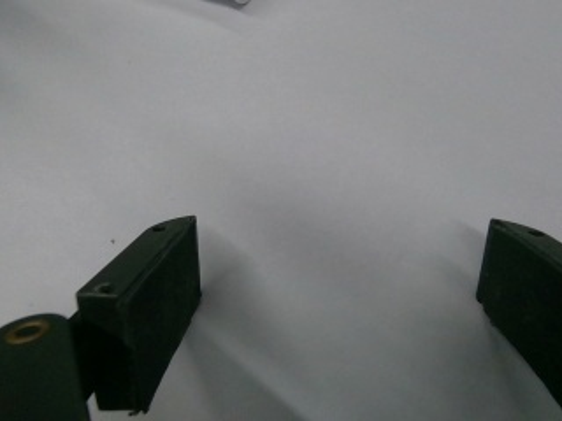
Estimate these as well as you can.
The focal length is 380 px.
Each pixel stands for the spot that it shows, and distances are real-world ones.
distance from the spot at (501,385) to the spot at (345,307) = 0.04 meters
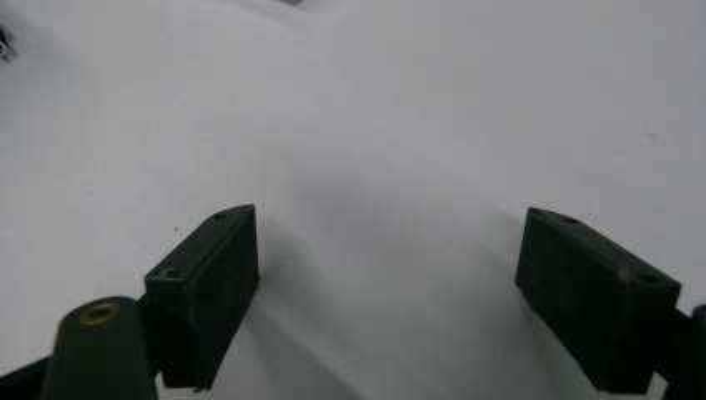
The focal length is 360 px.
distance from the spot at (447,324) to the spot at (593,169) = 0.07 meters
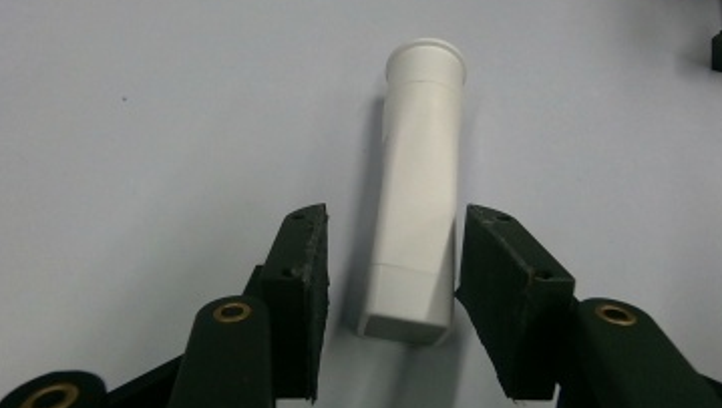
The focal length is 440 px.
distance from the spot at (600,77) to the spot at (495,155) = 0.07 meters
